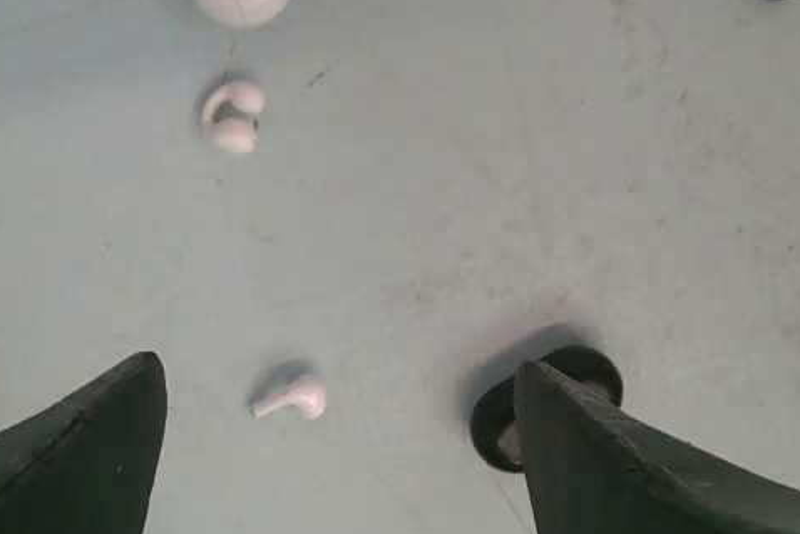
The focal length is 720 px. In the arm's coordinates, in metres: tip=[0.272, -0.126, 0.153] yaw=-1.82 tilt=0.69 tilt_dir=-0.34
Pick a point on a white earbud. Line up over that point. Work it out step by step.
White earbud: pixel (228, 131)
Going straight down, the gripper lands at: (308, 262)
Error right in the image ≈ -0.030 m
Error up in the image ≈ 0.051 m
Image right, in the arm's axes = (cos(yaw), sin(yaw)) = (cos(-1.82), sin(-1.82)) = (-0.247, -0.969)
Image up, in the arm's axes = (-sin(yaw), cos(yaw)) = (0.969, -0.247)
Move = error right × image right + error up × image up = -0.030 × (-0.247, -0.969) + 0.051 × (0.969, -0.247) = (0.057, 0.016) m
Target = tip + move = (0.272, -0.126) + (0.057, 0.016) = (0.329, -0.110) m
Length of the move = √(0.057² + 0.016²) = 0.059 m
Lined up to begin with (within 0.02 m)? 0.059 ≥ 0.02, so no
